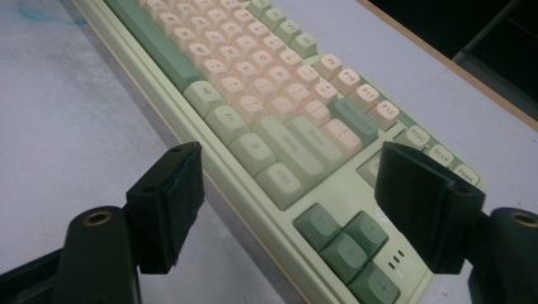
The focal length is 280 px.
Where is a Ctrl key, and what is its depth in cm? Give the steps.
Pixel: (281, 185)
Edges: (267, 168), (294, 200)
Apparent size = sqrt((294 - 267)^2 + (200 - 168)^2) = 42 px
Physical size: about 2.2 cm
Distance from the camera = focal length * physical size / apparent size = 280 * 2.2 / 42 = 14.7 cm
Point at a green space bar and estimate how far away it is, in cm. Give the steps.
Pixel: (169, 57)
Edges: (143, 48), (163, 32)
Apparent size = sqrt((163 - 143)^2 + (48 - 32)^2) = 26 px
Physical size: about 1.7 cm
Distance from the camera = focal length * physical size / apparent size = 280 * 1.7 / 26 = 18.3 cm
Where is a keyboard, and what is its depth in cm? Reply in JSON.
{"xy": [289, 119], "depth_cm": 17.5}
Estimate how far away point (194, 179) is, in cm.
9.1
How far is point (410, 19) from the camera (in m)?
1.516
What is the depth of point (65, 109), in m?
0.162
